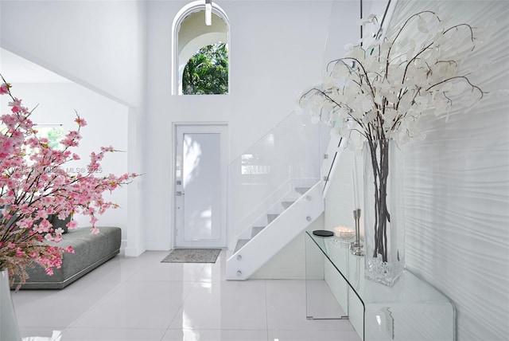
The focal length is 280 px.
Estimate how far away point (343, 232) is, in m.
2.17
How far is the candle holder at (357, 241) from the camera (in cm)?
193.4
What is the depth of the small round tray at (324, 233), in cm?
247.9
